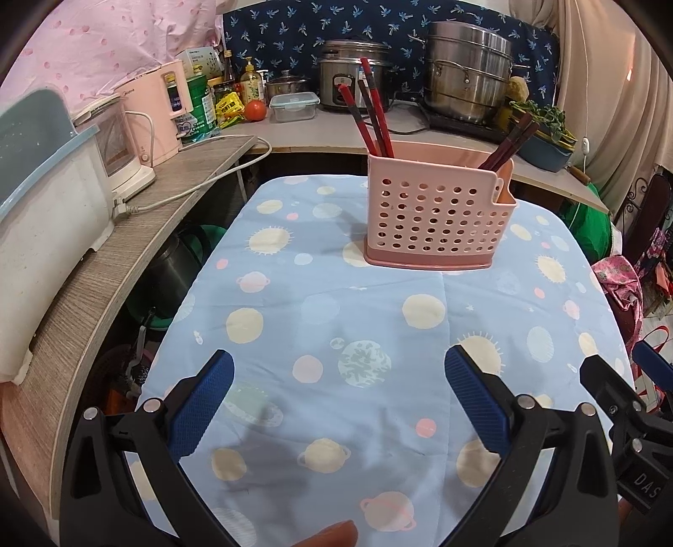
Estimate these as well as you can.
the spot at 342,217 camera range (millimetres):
407
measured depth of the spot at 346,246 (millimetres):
359
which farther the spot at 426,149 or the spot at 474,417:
spot at 426,149
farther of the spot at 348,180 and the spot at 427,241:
spot at 348,180
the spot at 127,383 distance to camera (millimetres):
408
